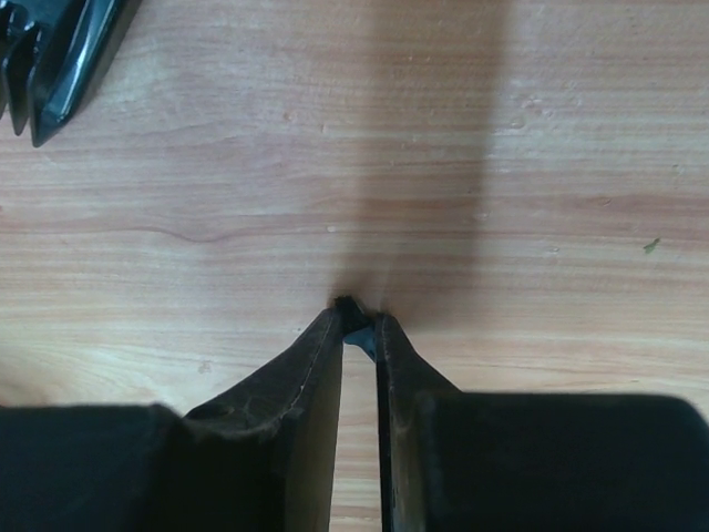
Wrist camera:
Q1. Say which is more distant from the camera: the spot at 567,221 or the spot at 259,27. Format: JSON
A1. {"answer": "spot at 567,221"}

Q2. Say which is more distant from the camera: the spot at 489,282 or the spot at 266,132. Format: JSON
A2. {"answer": "spot at 489,282"}

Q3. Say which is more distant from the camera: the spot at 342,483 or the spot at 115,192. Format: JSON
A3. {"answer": "spot at 342,483"}

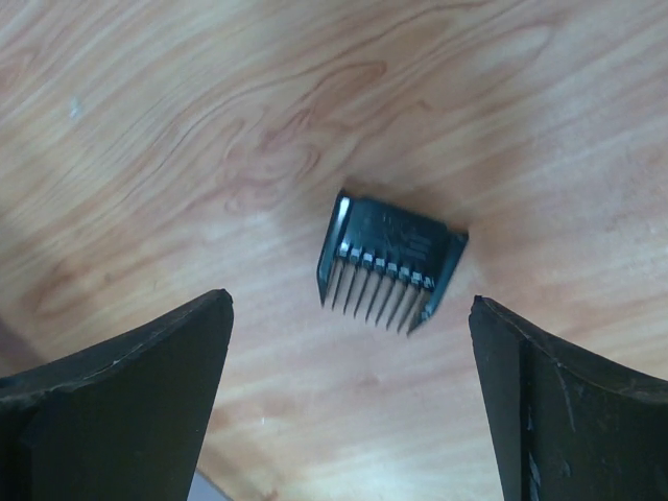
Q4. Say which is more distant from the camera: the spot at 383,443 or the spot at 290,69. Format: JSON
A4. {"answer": "spot at 383,443"}

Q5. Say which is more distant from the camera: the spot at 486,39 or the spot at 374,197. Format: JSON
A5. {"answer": "spot at 374,197"}

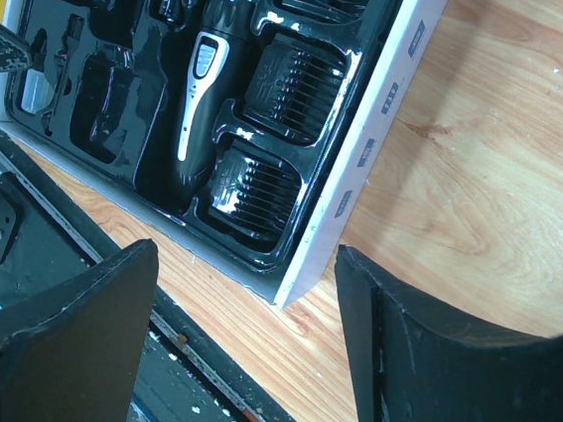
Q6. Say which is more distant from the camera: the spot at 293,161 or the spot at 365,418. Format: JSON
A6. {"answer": "spot at 293,161"}

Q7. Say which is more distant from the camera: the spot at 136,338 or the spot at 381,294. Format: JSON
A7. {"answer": "spot at 136,338"}

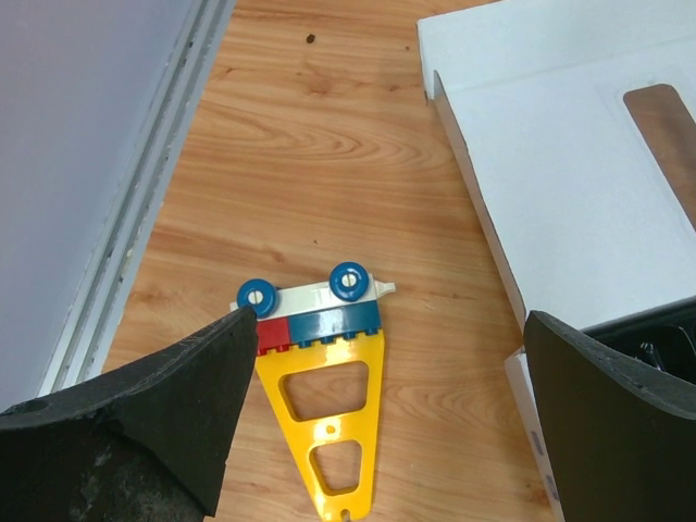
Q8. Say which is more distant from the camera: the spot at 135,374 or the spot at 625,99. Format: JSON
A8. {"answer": "spot at 625,99"}

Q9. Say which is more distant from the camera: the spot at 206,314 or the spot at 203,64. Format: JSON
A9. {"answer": "spot at 203,64"}

